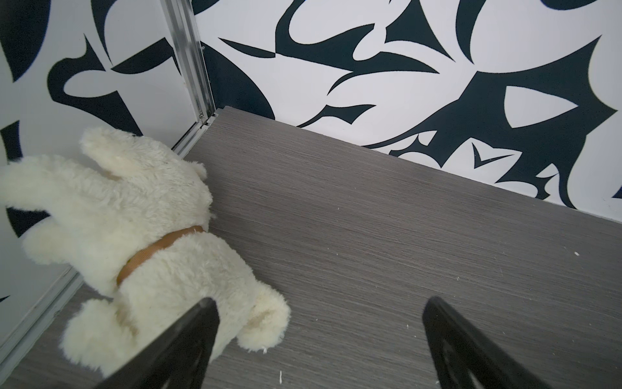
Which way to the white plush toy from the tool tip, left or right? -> left
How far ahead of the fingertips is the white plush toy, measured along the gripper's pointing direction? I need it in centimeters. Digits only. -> 9.7
